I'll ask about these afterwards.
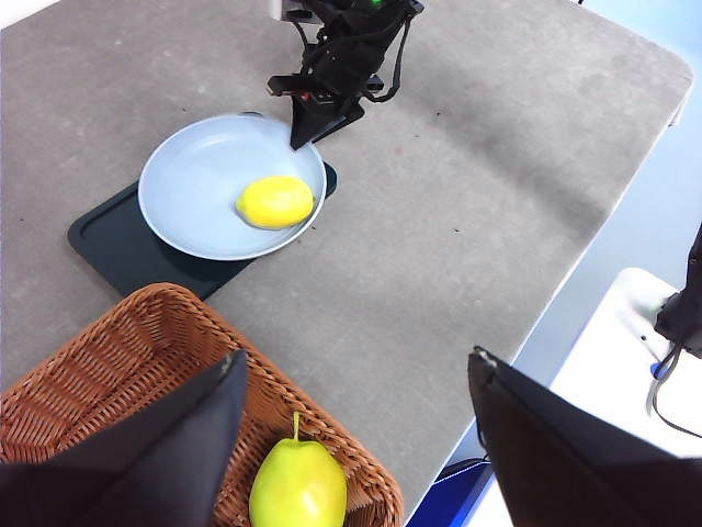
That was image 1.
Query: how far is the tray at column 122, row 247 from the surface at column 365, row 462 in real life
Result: Estimated: 34.8 centimeters.
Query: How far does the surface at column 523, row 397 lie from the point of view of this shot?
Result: It's 10.0 centimeters away.
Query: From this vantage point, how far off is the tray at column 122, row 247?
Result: It's about 53.5 centimeters away.
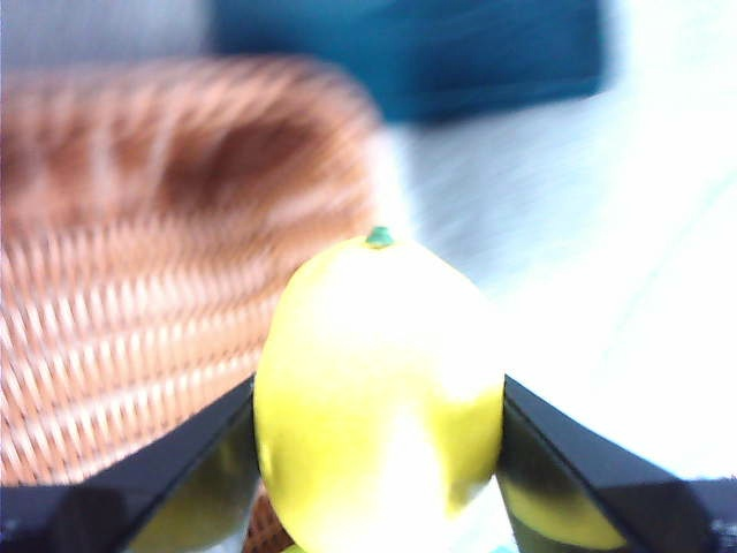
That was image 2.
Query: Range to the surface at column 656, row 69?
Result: The surface at column 656, row 69 sits about 38.9 centimeters away.
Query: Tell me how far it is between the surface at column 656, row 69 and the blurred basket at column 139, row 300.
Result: Straight line: 38.7 centimeters.
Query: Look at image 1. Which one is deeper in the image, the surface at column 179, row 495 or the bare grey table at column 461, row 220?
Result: The bare grey table at column 461, row 220 is deeper.
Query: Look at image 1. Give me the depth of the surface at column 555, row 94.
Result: Roughly 72.1 centimeters.
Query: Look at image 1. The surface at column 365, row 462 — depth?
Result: Maybe 37.2 centimeters.
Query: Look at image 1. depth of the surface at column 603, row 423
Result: About 9.0 centimeters from the camera.
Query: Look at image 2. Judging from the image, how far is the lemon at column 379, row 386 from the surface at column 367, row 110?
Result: I get 20.2 centimeters.
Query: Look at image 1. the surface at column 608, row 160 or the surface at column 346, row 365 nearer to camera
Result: The surface at column 346, row 365 is nearer.
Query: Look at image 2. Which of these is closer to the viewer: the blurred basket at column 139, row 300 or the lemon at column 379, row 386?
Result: The lemon, it seems.
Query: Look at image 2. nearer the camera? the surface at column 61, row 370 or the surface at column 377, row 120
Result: That would be the surface at column 61, row 370.
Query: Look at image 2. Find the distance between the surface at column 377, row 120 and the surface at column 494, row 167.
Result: Looks like 8.8 centimeters.
